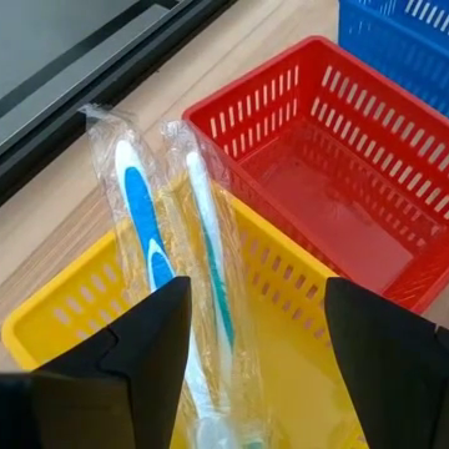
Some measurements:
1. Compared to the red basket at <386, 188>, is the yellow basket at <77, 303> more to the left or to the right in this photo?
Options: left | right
left
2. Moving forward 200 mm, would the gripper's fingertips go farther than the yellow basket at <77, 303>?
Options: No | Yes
Yes
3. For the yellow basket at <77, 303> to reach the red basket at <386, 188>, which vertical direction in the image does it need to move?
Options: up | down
up
